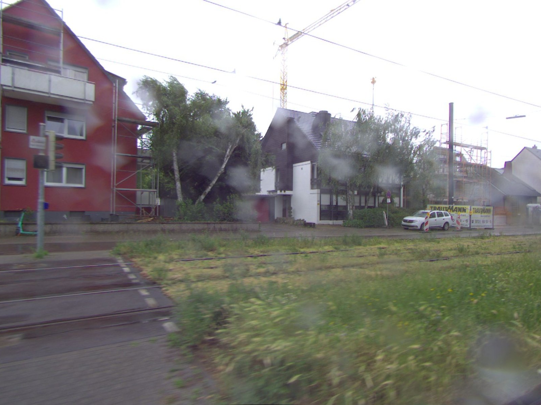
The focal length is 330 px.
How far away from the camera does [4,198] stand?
17114 mm

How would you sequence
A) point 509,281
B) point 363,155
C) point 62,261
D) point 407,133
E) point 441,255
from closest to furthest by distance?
1. point 509,281
2. point 62,261
3. point 441,255
4. point 407,133
5. point 363,155

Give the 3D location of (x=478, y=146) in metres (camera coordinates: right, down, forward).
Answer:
(25.76, -6.70, 41.71)

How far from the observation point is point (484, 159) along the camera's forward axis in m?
41.1

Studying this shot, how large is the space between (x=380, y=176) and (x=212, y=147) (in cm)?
1662

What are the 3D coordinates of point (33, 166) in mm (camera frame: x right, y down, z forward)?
(-12845, -1863, 17856)

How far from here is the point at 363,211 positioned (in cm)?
2694

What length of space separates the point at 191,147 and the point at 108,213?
6.44 meters

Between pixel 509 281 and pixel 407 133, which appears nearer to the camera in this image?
pixel 509 281

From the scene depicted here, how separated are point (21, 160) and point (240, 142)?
12.2 meters

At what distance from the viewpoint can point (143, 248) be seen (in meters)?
9.76

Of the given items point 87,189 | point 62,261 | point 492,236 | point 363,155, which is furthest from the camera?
point 363,155

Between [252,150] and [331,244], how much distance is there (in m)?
9.03

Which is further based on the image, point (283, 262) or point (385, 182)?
point (385, 182)

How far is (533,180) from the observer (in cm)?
5600

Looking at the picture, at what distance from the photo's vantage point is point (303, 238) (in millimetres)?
12909

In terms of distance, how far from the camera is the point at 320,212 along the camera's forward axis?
3123cm

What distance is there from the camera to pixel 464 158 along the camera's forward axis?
42493 millimetres

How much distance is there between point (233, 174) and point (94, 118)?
8.83 meters

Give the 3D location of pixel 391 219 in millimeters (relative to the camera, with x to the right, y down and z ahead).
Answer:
(10251, 1428, 28515)

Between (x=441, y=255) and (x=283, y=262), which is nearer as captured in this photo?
(x=283, y=262)

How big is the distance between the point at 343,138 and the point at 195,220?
42.2 feet

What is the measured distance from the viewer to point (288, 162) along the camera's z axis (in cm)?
3417
